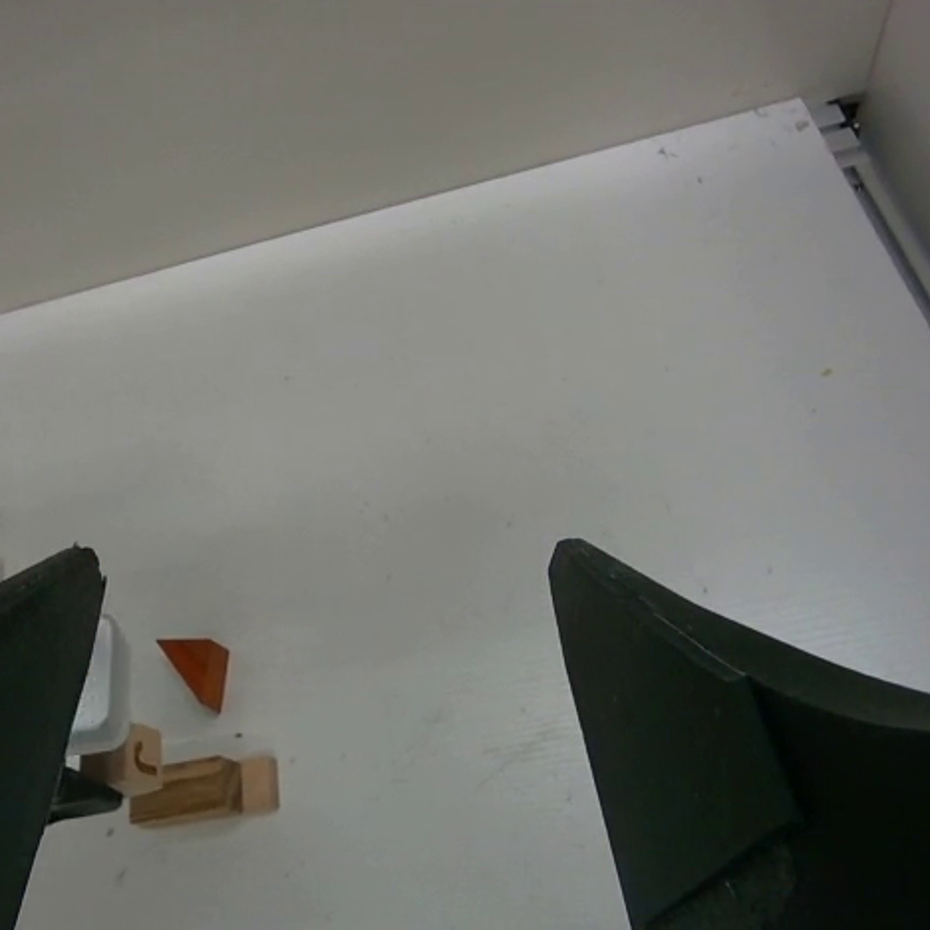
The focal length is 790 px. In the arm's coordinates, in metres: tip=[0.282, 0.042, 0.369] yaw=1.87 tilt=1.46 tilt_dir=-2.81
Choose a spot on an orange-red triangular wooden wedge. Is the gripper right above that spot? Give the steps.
Orange-red triangular wooden wedge: pixel (199, 660)
Spot straight below the gripper: (536, 825)
Error right in the image ≈ -0.196 m
Error up in the image ≈ 0.104 m
Image right, in the arm's axes = (cos(yaw), sin(yaw)) = (cos(1.87), sin(1.87)) = (-0.295, 0.956)
Image up, in the arm's axes = (-sin(yaw), cos(yaw)) = (-0.956, -0.295)
Move = error right · image right + error up · image up = -0.196 · (-0.295, 0.956) + 0.104 · (-0.956, -0.295) = (-0.042, -0.218) m
Target = tip + move = (0.282, 0.042) + (-0.042, -0.218) = (0.240, -0.176) m
Distance to move = √((-0.042)² + (-0.218)²) = 0.222 m
Lined up (within 0.02 m)? 0.222 ≥ 0.02, so no
